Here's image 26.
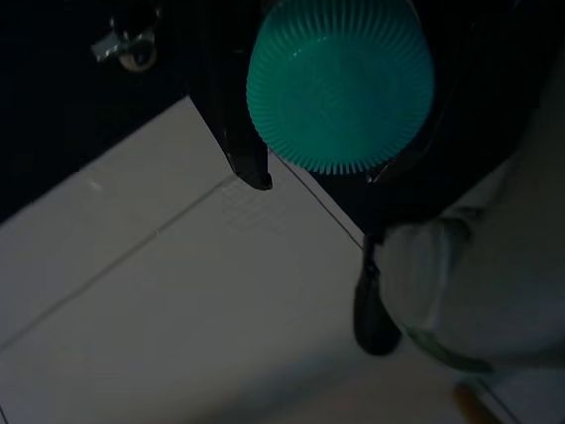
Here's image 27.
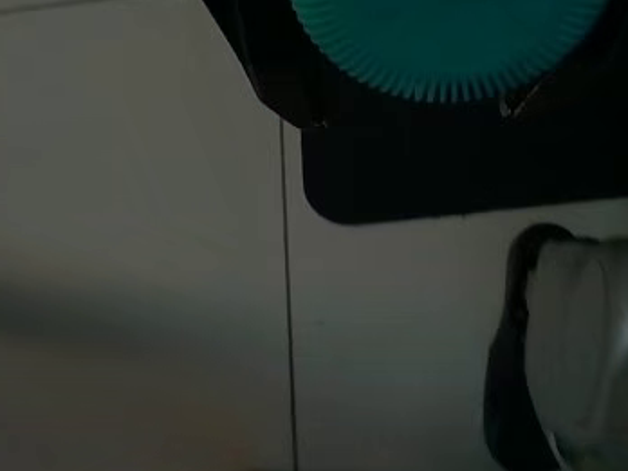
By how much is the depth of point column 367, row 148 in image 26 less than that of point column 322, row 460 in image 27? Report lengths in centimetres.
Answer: 51.9 cm
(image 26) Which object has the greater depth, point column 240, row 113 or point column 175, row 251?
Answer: point column 175, row 251
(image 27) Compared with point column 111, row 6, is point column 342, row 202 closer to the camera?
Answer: yes
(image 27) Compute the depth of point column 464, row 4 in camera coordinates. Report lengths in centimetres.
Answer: 7.0 cm
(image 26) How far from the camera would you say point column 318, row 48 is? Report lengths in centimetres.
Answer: 6.2 cm
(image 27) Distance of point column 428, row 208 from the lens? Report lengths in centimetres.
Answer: 62.4 cm
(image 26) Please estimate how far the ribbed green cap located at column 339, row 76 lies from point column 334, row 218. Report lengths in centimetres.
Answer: 60.0 cm
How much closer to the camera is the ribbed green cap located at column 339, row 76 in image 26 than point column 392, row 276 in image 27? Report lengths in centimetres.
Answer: 55.1 cm
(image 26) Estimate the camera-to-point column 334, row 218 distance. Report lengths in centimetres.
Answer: 65.8 cm
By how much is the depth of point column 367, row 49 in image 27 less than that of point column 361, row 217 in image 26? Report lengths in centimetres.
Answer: 57.9 cm
